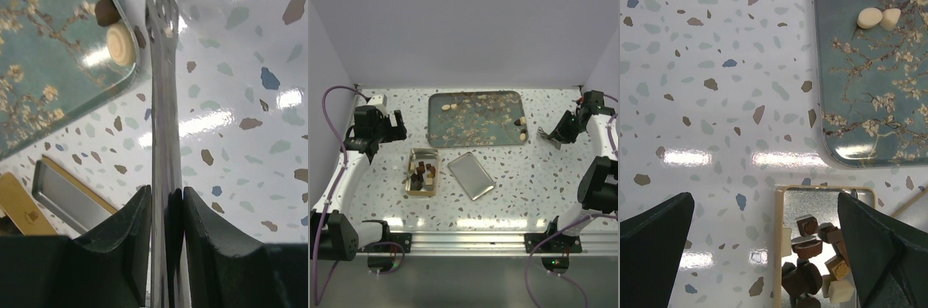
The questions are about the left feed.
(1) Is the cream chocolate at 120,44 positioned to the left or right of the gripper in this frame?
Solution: left
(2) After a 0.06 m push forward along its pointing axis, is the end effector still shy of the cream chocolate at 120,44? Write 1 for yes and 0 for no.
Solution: 1
